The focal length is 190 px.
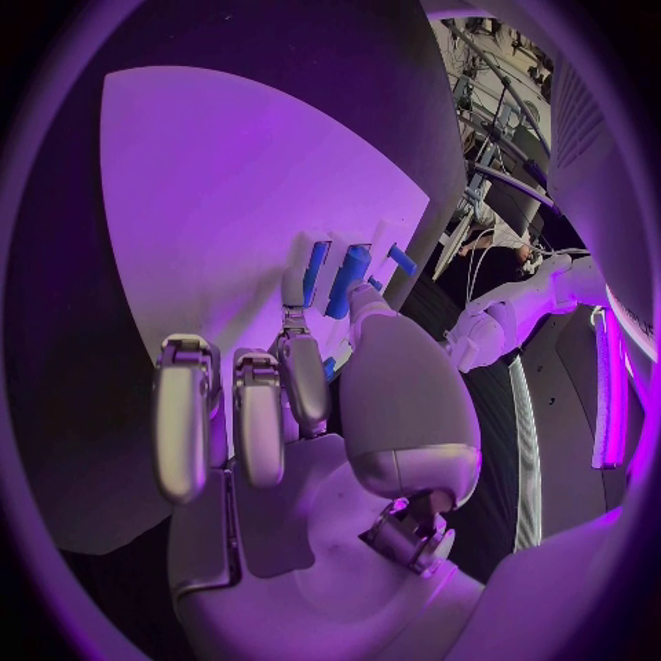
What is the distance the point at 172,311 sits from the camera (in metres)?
0.08

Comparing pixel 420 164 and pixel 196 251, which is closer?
pixel 196 251

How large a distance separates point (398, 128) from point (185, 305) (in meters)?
0.21

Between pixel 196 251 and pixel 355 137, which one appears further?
pixel 355 137

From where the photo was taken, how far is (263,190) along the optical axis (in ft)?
0.28

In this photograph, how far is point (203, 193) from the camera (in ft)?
0.21

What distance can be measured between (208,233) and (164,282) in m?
0.03

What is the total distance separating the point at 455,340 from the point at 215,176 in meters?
0.43

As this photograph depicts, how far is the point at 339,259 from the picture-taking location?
14.9 centimetres

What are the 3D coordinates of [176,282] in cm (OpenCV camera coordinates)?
(-7.7, -1.9, 7.7)

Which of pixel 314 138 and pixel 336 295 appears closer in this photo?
pixel 314 138

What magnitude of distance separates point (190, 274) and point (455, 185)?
0.56 m

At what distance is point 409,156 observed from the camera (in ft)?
0.53

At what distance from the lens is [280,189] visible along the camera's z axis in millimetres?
93

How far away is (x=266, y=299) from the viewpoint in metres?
0.14

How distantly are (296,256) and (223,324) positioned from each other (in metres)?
0.07

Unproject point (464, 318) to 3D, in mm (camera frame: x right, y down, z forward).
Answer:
(302, -19, 335)

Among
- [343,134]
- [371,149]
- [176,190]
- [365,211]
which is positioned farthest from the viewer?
[365,211]

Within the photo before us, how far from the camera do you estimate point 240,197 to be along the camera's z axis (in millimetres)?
80

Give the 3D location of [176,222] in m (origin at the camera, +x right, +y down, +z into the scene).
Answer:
(-0.067, -0.039, 0.062)

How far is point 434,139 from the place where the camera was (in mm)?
174

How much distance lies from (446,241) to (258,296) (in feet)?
5.92

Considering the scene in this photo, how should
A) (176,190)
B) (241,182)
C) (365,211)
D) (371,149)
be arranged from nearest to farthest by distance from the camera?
(176,190) → (241,182) → (371,149) → (365,211)
